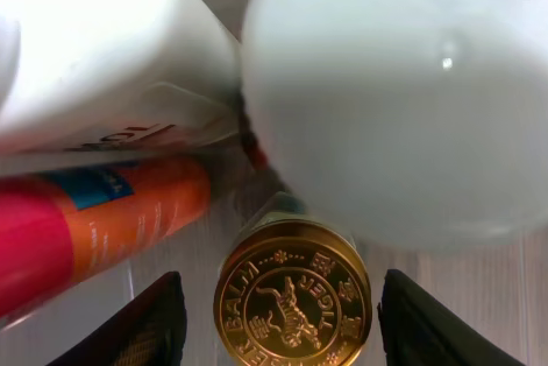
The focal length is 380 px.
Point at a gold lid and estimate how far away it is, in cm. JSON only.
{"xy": [293, 305], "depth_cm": 9.0}
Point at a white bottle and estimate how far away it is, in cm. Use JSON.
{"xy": [77, 51], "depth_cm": 4.9}
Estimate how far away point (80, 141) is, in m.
0.07
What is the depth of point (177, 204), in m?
0.12
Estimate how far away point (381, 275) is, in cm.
14.7
